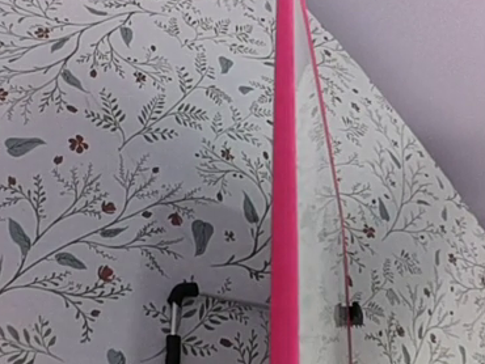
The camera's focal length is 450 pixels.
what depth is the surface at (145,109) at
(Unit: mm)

401 mm

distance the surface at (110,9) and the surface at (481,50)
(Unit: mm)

530 mm

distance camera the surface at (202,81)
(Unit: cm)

46 cm

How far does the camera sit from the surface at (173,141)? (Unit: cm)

40 cm

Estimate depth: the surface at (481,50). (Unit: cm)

60 cm

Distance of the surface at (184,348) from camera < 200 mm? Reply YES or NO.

NO

